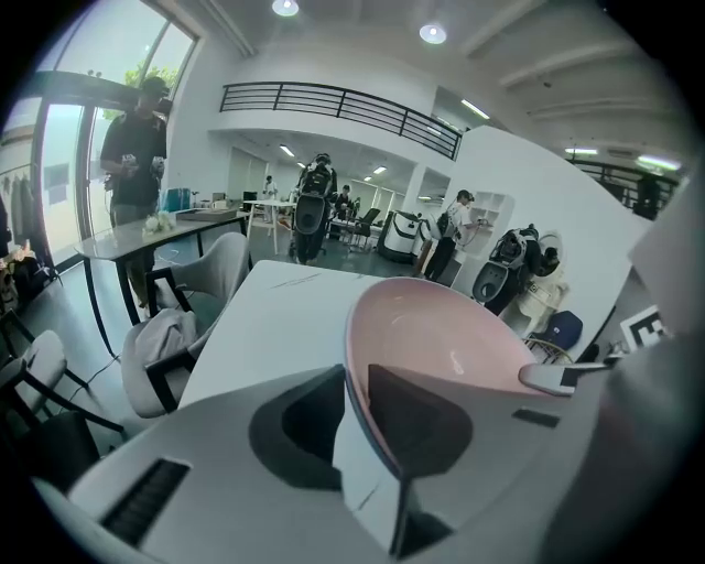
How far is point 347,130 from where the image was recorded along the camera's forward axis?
9.385 feet

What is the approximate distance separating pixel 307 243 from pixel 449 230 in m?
2.144

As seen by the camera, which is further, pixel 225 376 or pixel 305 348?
pixel 305 348

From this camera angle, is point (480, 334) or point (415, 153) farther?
point (415, 153)

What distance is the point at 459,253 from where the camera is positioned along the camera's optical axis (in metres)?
2.334

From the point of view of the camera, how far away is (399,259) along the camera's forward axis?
350.7 centimetres

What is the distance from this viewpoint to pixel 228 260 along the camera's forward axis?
1.575 feet

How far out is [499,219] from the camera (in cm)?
194.6

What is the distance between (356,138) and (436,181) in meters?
2.559

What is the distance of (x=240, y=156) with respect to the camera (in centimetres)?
399.9

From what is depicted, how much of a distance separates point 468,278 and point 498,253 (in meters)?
0.974

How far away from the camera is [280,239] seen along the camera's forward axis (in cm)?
316.0

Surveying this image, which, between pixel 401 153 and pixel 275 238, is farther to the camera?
pixel 401 153

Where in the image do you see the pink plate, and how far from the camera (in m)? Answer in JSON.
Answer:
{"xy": [441, 332], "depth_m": 0.159}

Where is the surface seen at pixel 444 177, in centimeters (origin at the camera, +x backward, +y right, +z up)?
(-351.7, 234.6, 271.4)

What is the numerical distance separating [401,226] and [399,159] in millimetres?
1847

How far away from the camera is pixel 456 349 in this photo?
0.151 m

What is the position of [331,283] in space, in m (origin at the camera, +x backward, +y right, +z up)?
(-0.430, -0.056, 0.000)
